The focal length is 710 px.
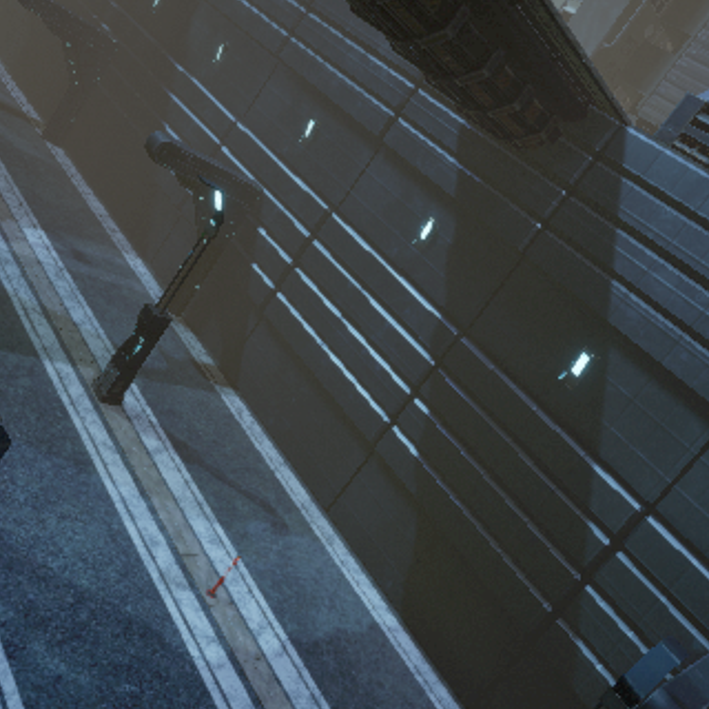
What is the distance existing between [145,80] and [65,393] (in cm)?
1624

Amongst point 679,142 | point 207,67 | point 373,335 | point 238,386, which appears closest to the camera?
point 679,142

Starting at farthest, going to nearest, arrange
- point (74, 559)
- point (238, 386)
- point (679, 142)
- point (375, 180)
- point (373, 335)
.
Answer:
1. point (238, 386)
2. point (375, 180)
3. point (373, 335)
4. point (679, 142)
5. point (74, 559)

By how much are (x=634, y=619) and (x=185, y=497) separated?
9.58 metres

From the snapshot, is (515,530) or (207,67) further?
(207,67)

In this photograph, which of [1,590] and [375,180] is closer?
[1,590]

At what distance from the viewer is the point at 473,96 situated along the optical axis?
1469 cm

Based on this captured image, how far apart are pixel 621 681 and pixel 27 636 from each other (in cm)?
832

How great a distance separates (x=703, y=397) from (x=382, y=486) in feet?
26.3

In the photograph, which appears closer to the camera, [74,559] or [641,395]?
[74,559]

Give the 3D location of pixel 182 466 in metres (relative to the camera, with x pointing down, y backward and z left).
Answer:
(2.56, -16.72, 3.76)

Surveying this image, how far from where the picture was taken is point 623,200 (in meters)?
14.8

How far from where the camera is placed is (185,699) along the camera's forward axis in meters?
11.3

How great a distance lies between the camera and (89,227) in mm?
25733

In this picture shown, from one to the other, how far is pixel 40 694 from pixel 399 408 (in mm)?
9731

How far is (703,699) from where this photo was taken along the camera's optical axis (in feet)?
32.4

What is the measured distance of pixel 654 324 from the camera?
1381cm

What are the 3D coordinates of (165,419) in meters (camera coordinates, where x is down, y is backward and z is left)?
(1.61, -17.97, 4.45)

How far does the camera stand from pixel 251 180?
22476mm

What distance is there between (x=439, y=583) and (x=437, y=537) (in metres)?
1.04

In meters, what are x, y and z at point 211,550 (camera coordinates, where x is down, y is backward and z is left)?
(3.98, -14.79, 2.78)

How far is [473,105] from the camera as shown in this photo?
15.1 meters

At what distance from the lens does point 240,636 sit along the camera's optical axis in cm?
1311
